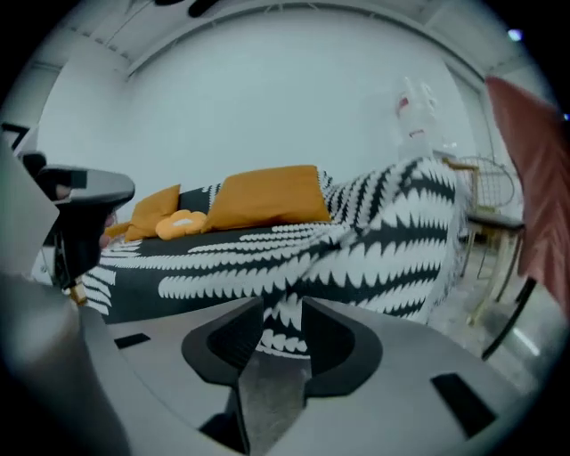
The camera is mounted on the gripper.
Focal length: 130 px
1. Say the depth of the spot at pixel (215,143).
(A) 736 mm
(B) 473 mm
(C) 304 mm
(A) 736 mm
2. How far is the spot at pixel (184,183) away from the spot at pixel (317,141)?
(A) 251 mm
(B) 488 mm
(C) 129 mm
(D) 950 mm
(D) 950 mm
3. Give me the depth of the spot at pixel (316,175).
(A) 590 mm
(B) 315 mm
(A) 590 mm
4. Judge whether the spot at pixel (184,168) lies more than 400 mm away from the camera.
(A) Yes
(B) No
(A) Yes
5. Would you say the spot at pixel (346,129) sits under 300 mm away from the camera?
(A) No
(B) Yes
(A) No
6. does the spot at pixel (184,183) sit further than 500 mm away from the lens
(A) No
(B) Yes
(B) Yes
